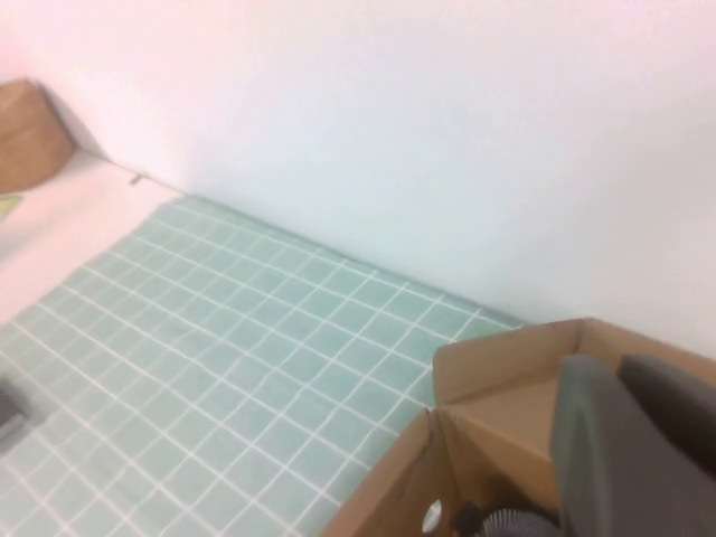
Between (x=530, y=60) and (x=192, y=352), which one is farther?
(x=192, y=352)

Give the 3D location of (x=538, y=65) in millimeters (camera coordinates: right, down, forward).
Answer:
(117, -139, 436)

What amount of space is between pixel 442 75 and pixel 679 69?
16.6 centimetres

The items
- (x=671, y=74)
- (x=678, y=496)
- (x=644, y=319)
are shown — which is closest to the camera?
(x=678, y=496)

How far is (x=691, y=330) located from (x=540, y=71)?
0.738 feet

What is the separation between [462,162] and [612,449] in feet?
1.554

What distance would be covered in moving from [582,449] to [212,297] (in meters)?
0.725

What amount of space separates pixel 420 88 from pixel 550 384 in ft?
0.806

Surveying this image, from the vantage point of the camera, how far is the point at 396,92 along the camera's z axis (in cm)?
53.6

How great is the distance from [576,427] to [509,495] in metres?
0.459

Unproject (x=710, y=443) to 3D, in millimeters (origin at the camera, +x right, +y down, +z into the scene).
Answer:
(45, 20, 87)

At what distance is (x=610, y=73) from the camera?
407 millimetres

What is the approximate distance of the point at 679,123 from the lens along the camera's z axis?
400 millimetres

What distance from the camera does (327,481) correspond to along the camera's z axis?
1.823 feet

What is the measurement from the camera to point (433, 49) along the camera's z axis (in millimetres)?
482

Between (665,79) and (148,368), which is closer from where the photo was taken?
(665,79)

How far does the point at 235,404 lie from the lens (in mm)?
647

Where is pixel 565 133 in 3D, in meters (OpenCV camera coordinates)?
(0.141, -0.100, 0.458)

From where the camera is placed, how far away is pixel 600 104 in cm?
42.6

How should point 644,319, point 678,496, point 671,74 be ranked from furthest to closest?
point 644,319 → point 671,74 → point 678,496

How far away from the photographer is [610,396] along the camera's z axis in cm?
9.9

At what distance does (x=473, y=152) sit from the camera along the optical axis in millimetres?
525

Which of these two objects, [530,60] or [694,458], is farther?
[530,60]
